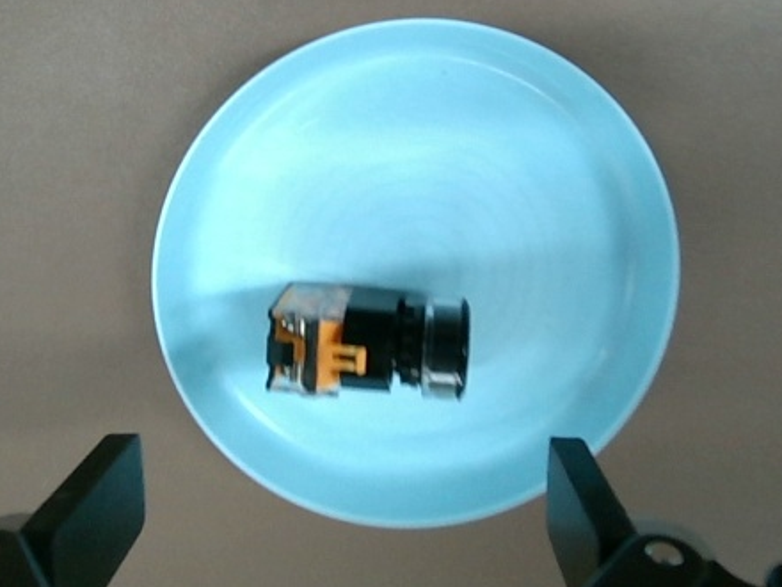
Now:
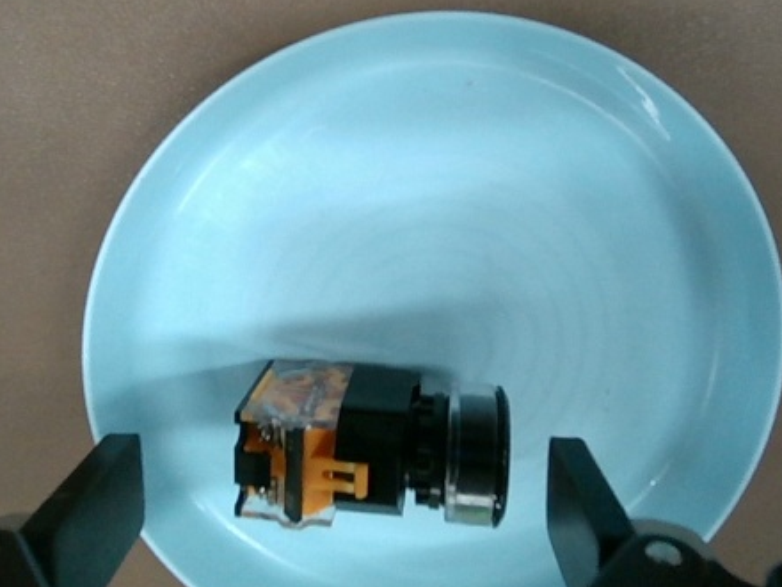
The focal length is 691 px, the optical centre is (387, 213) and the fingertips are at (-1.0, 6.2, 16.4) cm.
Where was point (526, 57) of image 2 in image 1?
[487, 54]
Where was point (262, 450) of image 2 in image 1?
[287, 340]
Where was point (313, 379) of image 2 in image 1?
[323, 294]
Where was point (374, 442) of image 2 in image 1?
[370, 335]
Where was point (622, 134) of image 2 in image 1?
[560, 114]
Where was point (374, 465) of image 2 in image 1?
[370, 350]
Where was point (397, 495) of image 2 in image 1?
[386, 375]
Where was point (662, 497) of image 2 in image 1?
[590, 393]
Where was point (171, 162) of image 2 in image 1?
[220, 129]
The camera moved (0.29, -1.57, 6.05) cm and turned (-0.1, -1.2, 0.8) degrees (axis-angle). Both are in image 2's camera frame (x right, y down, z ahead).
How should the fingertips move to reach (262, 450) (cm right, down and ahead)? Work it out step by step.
Match in image 1: (287, 340)
Lens distortion: small
Corrected for the turn = (287, 340) rotated by (0.1, 1.2, -0.8) degrees = (304, 340)
Parallax in y = 340 - 450 = -110 px
Pixels from centre = 340 - 213 = 127 px
Depth = (focal length * move down - pixels from centre * move ahead) / parallax = (691 * (-1.57) - 127 * 6.05) / (-110) = (-1084.87 - 768.35) / (-110) = -1853.22 / (-110) = 16.8 cm
Right of the camera = (x - centre x) * depth / focal length = (262 - 387) * 16.8 / 691 = -3.0 cm
Down from the camera = (y - centre y) * depth / focal length = (450 - 213) * 16.8 / 691 = 5.8 cm
Offset = (right, down, depth) - fingertips = (-3.0, 5.8, 16.8) - (-1.0, 6.2, 16.4) = (-2.0, -0.4, 0.4) cm
Between the fingers? maybe
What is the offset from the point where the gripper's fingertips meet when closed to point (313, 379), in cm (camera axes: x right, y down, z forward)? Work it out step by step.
Match in image 1: (323, 294)
Lens distortion: small
Corrected for the turn = (323, 294) rotated by (0.1, 1.2, -0.8) degrees = (339, 293)
Parallax in y = 293 - 379 = -86 px
Pixels from centre = 293 - 213 = 80 px
Depth = (focal length * move down - pixels from centre * move ahead) / parallax = (691 * (-1.57) - 80 * 6.05) / (-86) = (-1084.87 - 484) / (-86) = -1568.87 / (-86) = 18.2 cm
Right of the camera = (x - centre x) * depth / focal length = (313 - 387) * 18.2 / 691 = -1.9 cm
Down from the camera = (y - centre y) * depth / focal length = (379 - 213) * 18.2 / 691 = 4.4 cm
Offset = (right, down, depth) - fingertips = (-1.9, 4.4, 18.2) - (-1.0, 6.2, 16.4) = (-0.9, -1.8, 1.8) cm
Between the fingers? no
